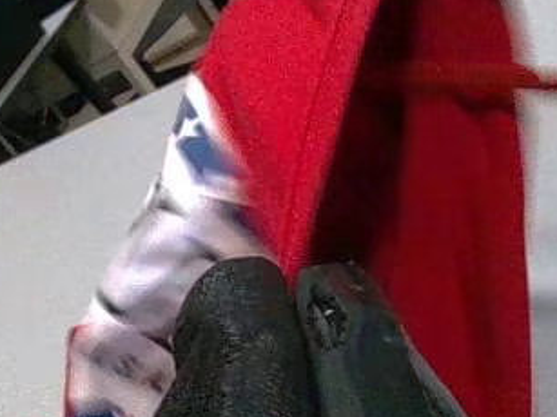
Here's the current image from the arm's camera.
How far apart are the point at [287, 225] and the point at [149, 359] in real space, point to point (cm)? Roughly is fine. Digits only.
4
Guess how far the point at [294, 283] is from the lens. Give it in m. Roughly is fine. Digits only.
0.09
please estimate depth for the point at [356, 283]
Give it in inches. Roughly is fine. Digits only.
3
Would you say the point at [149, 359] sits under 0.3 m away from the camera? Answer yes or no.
yes
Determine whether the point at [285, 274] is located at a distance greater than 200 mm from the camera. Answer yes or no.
no
